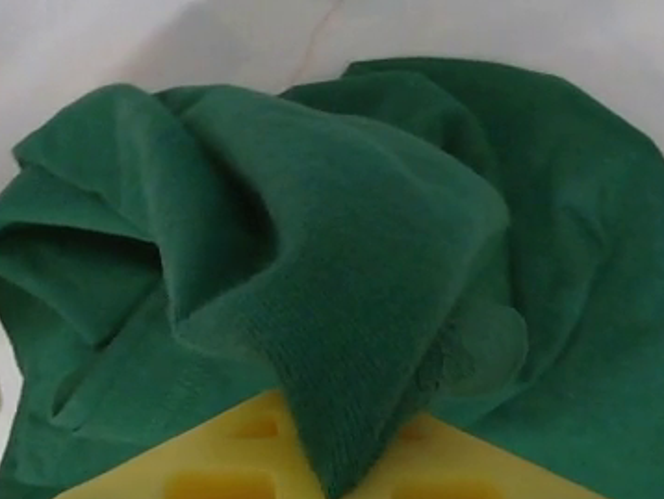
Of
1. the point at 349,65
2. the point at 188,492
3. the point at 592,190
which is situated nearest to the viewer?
the point at 188,492

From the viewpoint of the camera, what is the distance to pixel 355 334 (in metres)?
0.085

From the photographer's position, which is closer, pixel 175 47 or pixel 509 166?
pixel 509 166

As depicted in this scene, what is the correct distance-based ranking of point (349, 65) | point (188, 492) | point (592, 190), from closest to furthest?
point (188, 492)
point (592, 190)
point (349, 65)

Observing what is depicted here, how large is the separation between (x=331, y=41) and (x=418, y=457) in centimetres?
25.3

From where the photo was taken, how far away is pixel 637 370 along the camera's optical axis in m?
0.226

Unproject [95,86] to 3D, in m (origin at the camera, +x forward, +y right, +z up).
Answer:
(0.338, -0.112, 0.077)

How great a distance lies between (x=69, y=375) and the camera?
26.1cm

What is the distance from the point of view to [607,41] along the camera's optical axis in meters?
0.271

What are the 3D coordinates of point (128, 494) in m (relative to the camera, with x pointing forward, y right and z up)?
(0.069, -0.019, -0.022)

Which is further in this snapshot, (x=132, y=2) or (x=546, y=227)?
(x=132, y=2)

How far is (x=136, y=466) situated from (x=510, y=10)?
0.256 m

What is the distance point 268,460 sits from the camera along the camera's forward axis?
0.075 m

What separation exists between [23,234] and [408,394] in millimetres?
203

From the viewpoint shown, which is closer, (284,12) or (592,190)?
(592,190)

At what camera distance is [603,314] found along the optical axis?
229 mm

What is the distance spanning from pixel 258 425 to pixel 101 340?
0.182 meters

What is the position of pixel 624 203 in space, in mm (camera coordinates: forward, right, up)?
(229, 92, 15)

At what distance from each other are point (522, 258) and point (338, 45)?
0.415ft

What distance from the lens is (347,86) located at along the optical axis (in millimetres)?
264

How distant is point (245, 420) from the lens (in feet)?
0.276

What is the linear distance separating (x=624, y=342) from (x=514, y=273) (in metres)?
0.038

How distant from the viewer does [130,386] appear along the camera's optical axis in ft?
0.766
